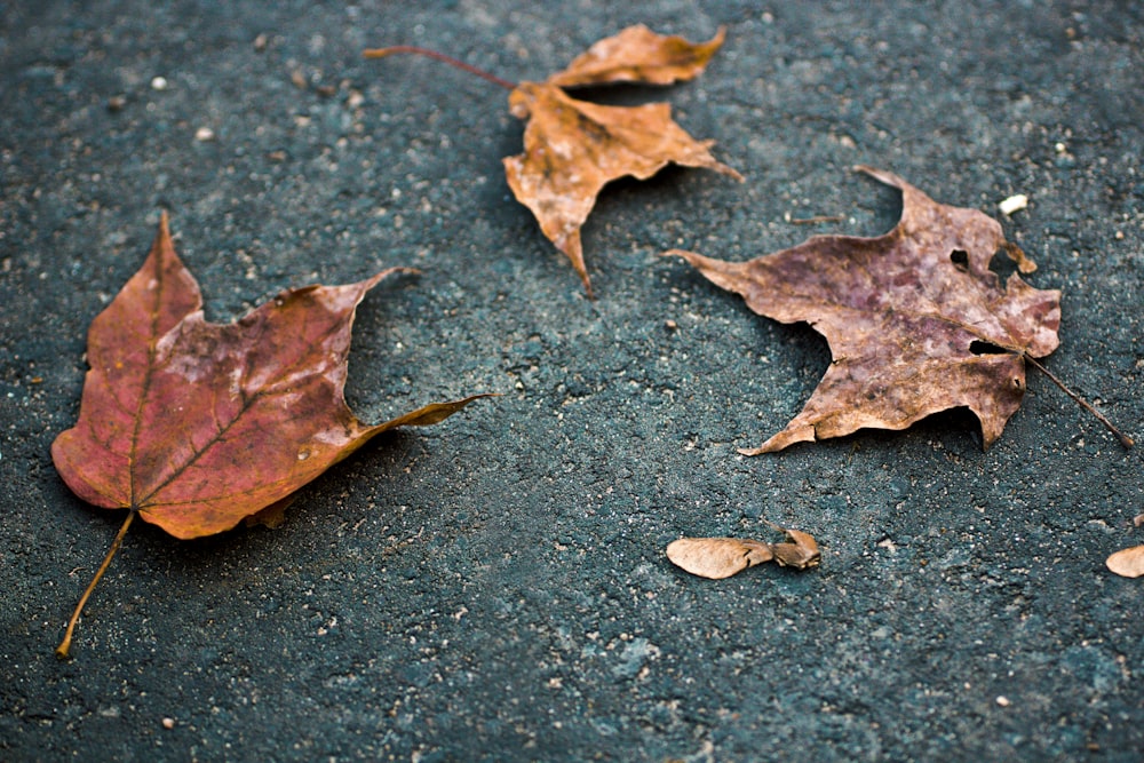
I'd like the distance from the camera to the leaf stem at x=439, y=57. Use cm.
32.9 cm
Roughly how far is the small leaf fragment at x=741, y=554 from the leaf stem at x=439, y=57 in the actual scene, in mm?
139 mm
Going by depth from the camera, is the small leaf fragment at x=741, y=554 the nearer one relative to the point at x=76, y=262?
Yes
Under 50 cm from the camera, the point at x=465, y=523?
Yes
